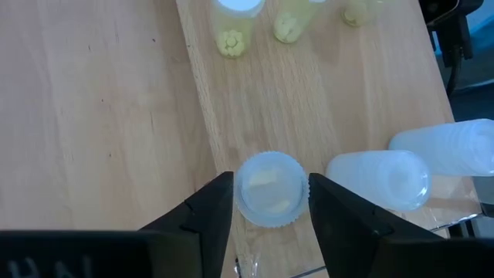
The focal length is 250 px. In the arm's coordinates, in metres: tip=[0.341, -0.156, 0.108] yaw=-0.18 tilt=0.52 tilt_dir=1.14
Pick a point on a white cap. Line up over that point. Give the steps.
White cap: pixel (241, 11)
Going straight down, the gripper lands at: (272, 184)
Error right in the picture: about -0.013 m
Error up in the picture: about 0.085 m
Picture right, in the arm's axes = (cos(yaw), sin(yaw)) = (cos(-0.18), sin(-0.18)) = (0.984, -0.179)
Picture up, in the arm's axes = (-sin(yaw), cos(yaw)) = (0.179, 0.984)
Move = error right * picture right + error up * picture up = -0.013 * (0.984, -0.179) + 0.085 * (0.179, 0.984) = (0.002, 0.086) m
Goal = tip + move = (0.341, -0.156) + (0.002, 0.086) = (0.343, -0.070) m
Length of the move = sqrt(0.002^2 + 0.086^2) = 0.086 m
Lined up to begin with (within 0.02 m)? 0.086 >= 0.02, so no
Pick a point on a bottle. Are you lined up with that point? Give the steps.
Bottle: pixel (453, 146)
Going straight down, the gripper lands at: (272, 184)
Error right in the picture: about 0.110 m
Error up in the picture: about 0.020 m
Picture right, in the arm's axes = (cos(yaw), sin(yaw)) = (cos(-0.18), sin(-0.18)) = (0.984, -0.179)
Picture up, in the arm's axes = (-sin(yaw), cos(yaw)) = (0.179, 0.984)
Move = error right * picture right + error up * picture up = 0.110 * (0.984, -0.179) + 0.020 * (0.179, 0.984) = (0.112, 0.000) m
Goal = tip + move = (0.341, -0.156) + (0.112, 0.000) = (0.453, -0.156) m
Length of the move = sqrt(0.112^2 + 0.000^2) = 0.112 m
Lined up (within 0.02 m)? 0.112 >= 0.02, so no
